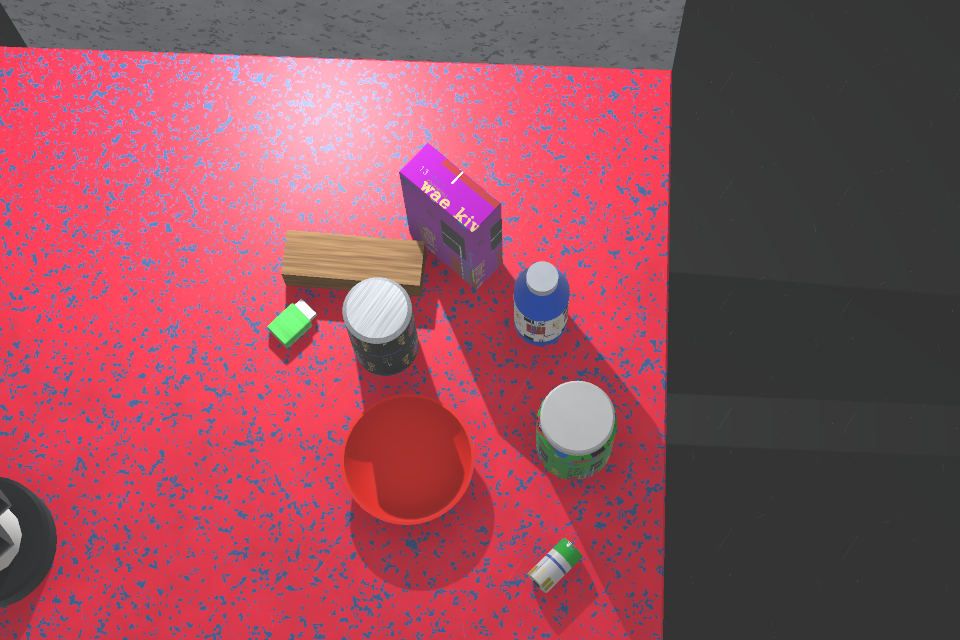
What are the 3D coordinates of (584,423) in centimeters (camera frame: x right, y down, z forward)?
(9.7, 9.6, 154.1)

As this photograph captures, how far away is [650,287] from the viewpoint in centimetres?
170.0

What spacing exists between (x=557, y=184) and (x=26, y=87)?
579mm

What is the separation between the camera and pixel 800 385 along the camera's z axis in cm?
256.9

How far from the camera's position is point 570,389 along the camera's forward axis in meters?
1.551

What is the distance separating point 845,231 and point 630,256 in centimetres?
102.8

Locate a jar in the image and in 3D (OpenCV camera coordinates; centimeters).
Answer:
(575, 430), at (8.8, 10.2, 154.0)

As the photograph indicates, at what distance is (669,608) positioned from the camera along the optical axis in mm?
2470

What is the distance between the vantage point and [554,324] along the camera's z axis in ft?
5.328

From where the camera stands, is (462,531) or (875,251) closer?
(462,531)

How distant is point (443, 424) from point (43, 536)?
0.400 m

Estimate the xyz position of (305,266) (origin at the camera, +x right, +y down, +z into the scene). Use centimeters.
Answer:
(-17.6, -5.4, 167.8)

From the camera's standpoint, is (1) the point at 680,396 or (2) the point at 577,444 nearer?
(2) the point at 577,444

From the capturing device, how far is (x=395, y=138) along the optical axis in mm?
1756

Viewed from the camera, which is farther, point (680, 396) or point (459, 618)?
point (680, 396)

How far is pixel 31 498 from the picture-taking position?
63.47 inches

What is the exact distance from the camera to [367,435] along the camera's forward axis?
164.4 cm

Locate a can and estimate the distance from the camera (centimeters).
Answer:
[381,326], 156.6 centimeters

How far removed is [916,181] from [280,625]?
1479mm
